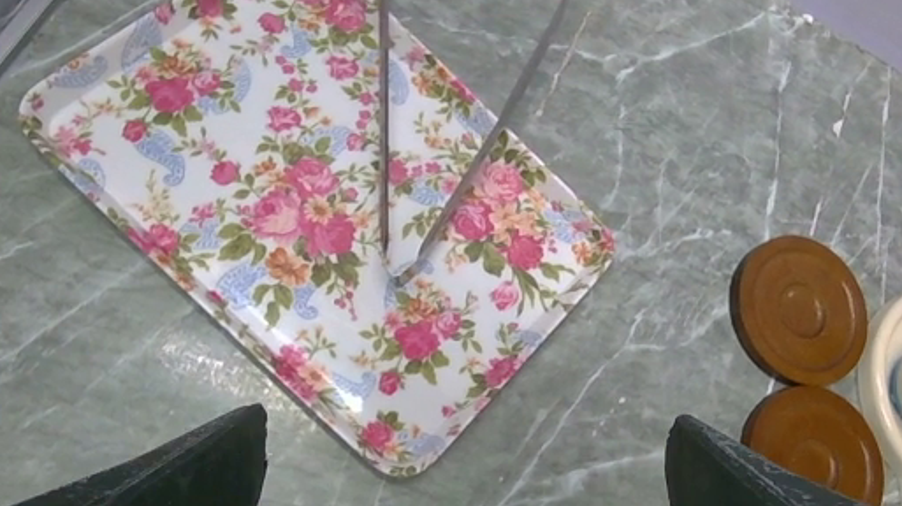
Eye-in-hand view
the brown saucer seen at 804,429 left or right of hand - right
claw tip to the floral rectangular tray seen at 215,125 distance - 33.1 centimeters
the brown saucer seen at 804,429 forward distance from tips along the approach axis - 17.3 centimeters
